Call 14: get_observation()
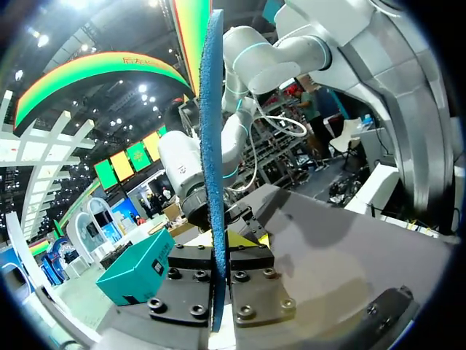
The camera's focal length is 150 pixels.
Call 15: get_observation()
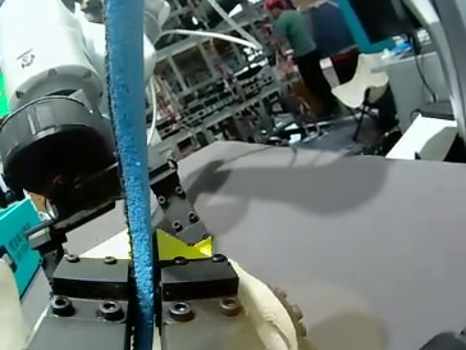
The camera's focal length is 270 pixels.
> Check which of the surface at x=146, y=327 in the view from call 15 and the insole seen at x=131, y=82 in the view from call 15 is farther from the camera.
the surface at x=146, y=327 in the view from call 15
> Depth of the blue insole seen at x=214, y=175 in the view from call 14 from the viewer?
around 0.2 feet
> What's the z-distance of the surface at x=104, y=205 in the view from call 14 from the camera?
around 14.5 feet
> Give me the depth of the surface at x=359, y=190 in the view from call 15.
around 1.1 feet
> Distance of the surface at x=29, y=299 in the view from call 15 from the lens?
around 1.1 feet
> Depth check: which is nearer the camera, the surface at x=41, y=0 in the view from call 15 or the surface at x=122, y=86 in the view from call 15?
the surface at x=122, y=86 in the view from call 15
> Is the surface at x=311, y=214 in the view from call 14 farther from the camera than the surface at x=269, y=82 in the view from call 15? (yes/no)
no
